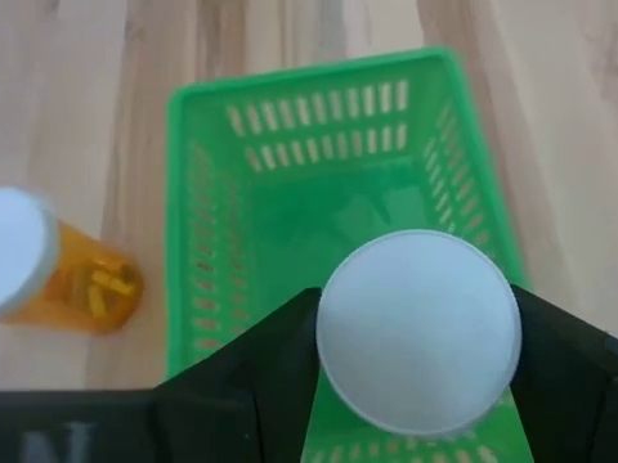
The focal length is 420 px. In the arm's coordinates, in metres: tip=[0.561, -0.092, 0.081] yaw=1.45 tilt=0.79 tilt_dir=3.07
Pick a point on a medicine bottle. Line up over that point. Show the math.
Medicine bottle: pixel (420, 329)
Where the gripper would land: (405, 306)
Error right in the picture: about 0.001 m
Error up in the picture: about -0.011 m
Picture right, in the arm's axes = (cos(yaw), sin(yaw)) = (cos(1.45), sin(1.45)) = (0.121, 0.993)
Picture up, in the arm's axes = (-sin(yaw), cos(yaw)) = (-0.993, 0.121)
Move = error right * picture right + error up * picture up = 0.001 * (0.121, 0.993) + (-0.011) * (-0.993, 0.121) = (0.011, 0.000) m
Target = tip + move = (0.561, -0.092) + (0.011, 0.000) = (0.572, -0.092) m
Length of the move = sqrt(0.011^2 + 0.000^2) = 0.011 m
Lined up before the move (within 0.02 m)? 0.011 < 0.02, so yes
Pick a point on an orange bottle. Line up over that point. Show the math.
Orange bottle: pixel (25, 272)
Where the gripper would land: (405, 306)
Error right in the picture: about -0.113 m
Error up in the picture: about 0.011 m
Picture right, in the arm's axes = (cos(yaw), sin(yaw)) = (cos(1.45), sin(1.45)) = (0.121, 0.993)
Picture up, in the arm's axes = (-sin(yaw), cos(yaw)) = (-0.993, 0.121)
Move = error right * picture right + error up * picture up = -0.113 * (0.121, 0.993) + 0.011 * (-0.993, 0.121) = (-0.025, -0.111) m
Target = tip + move = (0.561, -0.092) + (-0.025, -0.111) = (0.536, -0.203) m
Length of the move = sqrt((-0.025)^2 + (-0.111)^2) = 0.114 m
Lined up before the move (within 0.02 m)? 0.114 >= 0.02, so no
